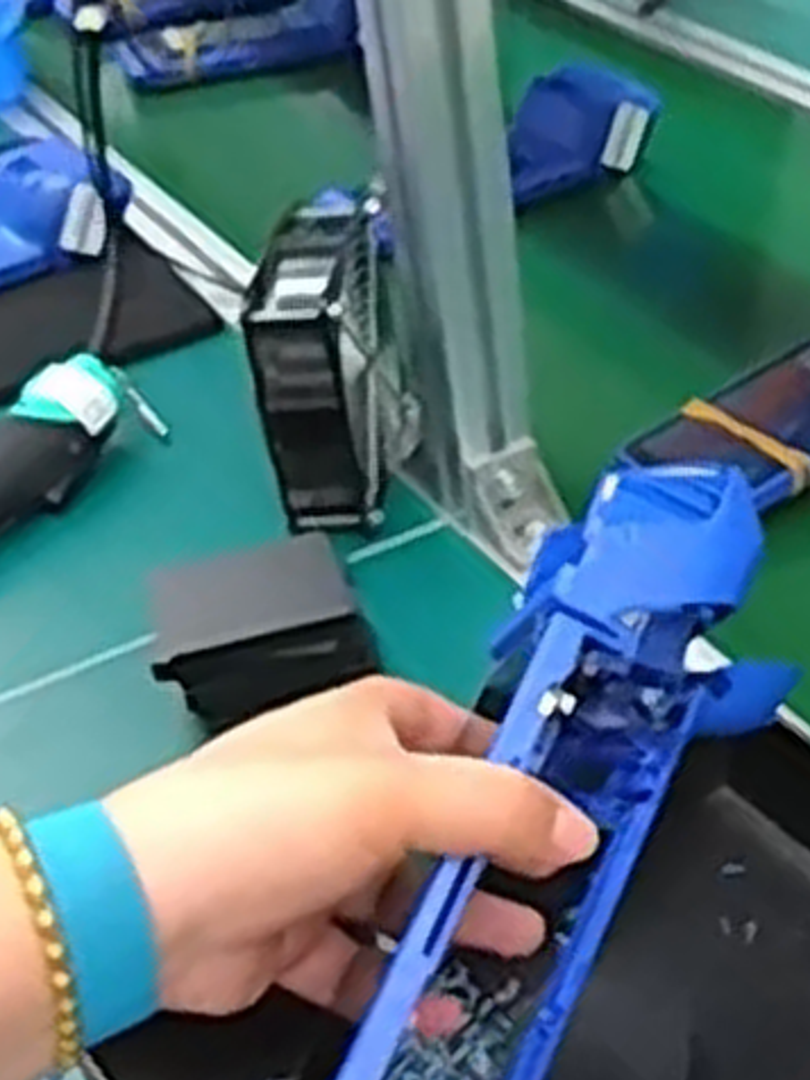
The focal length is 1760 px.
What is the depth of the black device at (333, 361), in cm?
83.2
